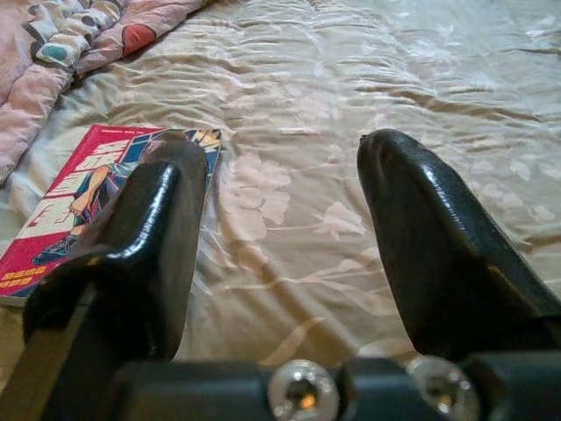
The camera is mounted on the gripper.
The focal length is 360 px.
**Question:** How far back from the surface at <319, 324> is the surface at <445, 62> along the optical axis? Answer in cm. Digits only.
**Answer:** 30.4

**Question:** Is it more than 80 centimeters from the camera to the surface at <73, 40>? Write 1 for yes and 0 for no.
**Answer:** 0

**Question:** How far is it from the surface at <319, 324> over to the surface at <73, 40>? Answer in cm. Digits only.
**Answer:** 46.2

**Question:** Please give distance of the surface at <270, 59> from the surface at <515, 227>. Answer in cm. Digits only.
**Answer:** 40.2

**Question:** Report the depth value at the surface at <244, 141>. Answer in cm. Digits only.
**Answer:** 40.1

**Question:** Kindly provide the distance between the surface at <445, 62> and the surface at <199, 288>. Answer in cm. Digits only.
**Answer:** 54.0

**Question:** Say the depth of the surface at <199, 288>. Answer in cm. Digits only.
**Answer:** 27.9

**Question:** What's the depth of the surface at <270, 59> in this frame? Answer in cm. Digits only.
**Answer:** 54.0

